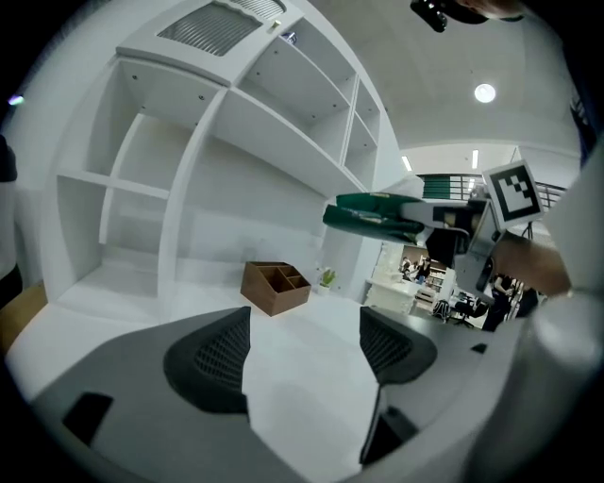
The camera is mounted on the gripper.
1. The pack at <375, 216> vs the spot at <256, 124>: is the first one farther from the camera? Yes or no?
no
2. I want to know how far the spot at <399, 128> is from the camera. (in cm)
331.3cm
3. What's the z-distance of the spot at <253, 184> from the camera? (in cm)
53.9cm
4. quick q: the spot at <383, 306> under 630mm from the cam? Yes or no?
no
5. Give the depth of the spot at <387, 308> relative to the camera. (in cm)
113.4cm
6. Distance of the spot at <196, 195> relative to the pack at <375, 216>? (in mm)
539mm
